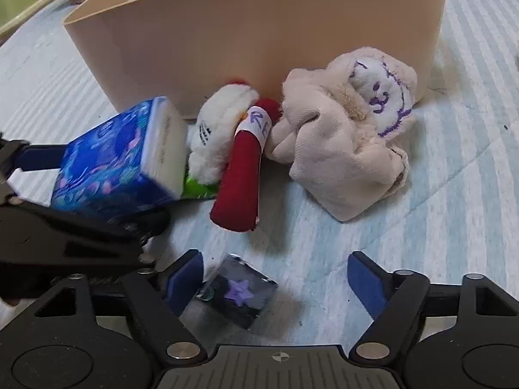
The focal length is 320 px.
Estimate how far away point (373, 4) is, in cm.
15.8
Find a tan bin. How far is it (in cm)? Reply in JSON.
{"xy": [254, 8], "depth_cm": 16.4}
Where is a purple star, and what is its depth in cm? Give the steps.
Position in the image: (237, 293)
Edge pixels: (228, 290), (254, 295)
Apparent size = √((254 - 228)² + (295 - 290)²) = 26 px
Physical size ≈ 1.2 cm
Distance from the camera = focal length × physical size / apparent size = 320 × 1.2 / 26 = 14.8 cm
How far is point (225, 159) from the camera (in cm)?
17.5
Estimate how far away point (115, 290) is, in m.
0.081
